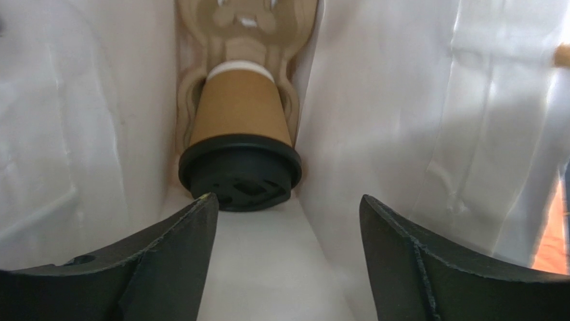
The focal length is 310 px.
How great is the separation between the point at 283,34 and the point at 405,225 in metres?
0.153

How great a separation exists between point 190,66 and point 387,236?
0.169 meters

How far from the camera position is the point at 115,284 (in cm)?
6.4

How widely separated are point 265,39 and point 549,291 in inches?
7.79

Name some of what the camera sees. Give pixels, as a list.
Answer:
- takeout coffee (239, 143)
- pulp carrier (247, 17)

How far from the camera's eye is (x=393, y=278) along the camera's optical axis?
0.102 meters

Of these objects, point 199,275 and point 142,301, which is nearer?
point 142,301

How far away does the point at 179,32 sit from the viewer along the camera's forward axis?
203 millimetres

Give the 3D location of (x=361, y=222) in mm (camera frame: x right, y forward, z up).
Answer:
(36, 146, -29)

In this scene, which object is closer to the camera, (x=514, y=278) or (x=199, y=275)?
(x=514, y=278)

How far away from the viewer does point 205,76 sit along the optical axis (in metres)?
0.217

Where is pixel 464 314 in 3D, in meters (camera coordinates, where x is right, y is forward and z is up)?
(0.036, 0.061, -0.031)

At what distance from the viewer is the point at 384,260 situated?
4.40 inches

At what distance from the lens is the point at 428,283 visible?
0.077 metres

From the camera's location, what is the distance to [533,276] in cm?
6.1

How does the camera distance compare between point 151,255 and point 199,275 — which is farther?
point 199,275

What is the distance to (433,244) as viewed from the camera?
87 mm
